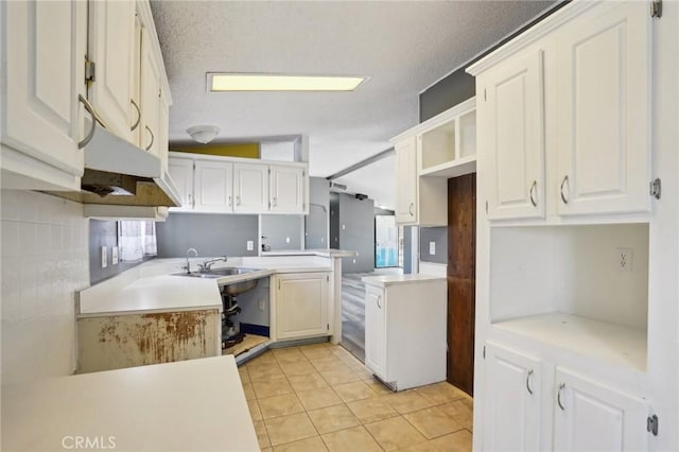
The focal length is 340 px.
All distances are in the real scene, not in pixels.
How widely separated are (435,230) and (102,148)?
271 centimetres

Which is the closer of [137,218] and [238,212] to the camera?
[137,218]

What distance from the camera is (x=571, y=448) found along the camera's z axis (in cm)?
134

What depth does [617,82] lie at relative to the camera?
1222 mm

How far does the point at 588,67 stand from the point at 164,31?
7.19 feet

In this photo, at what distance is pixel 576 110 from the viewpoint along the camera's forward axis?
136cm

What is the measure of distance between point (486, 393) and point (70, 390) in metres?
1.75

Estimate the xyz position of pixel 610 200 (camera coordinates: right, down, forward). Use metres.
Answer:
(0.99, -0.09, 1.24)

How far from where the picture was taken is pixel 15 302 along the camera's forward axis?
3.36 ft

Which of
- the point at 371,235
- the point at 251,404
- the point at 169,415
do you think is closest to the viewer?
the point at 169,415

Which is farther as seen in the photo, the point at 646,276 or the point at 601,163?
the point at 646,276

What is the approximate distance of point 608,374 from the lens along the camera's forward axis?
1.24 metres

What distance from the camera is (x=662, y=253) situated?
1.10 meters

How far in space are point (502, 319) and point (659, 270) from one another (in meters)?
0.77

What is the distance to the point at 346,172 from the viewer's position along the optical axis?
7211 millimetres

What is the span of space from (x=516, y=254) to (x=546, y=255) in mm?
211

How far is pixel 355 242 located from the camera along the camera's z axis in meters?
10.3

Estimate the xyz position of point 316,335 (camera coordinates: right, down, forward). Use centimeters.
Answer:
(-26, 125, 390)

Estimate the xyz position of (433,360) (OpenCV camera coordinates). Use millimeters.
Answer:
(788, 1126, 2865)

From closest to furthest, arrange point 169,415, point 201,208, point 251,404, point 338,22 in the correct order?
point 169,415 < point 338,22 < point 251,404 < point 201,208

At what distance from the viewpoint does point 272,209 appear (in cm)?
415

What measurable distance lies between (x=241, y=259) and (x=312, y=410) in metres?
2.08

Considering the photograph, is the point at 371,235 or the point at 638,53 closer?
the point at 638,53
